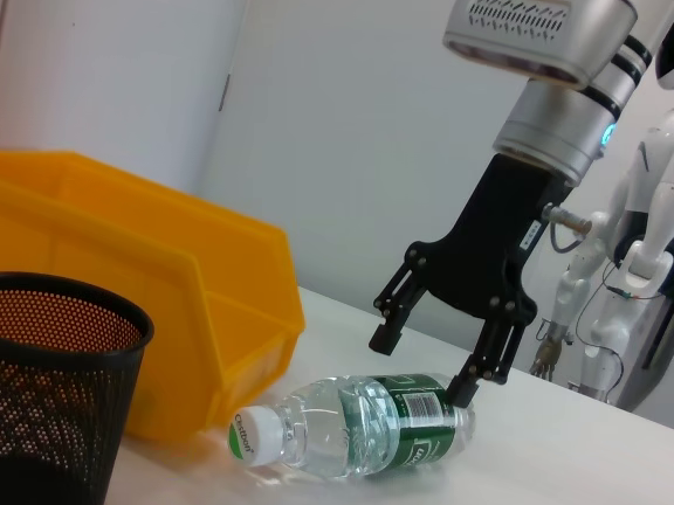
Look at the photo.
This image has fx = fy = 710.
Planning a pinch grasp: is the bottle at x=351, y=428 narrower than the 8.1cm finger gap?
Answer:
Yes
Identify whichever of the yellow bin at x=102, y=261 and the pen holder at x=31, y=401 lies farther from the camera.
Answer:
the yellow bin
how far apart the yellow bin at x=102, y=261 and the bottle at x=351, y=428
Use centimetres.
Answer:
The distance is about 17.1cm.
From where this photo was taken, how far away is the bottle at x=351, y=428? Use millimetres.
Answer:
About 417mm from the camera.
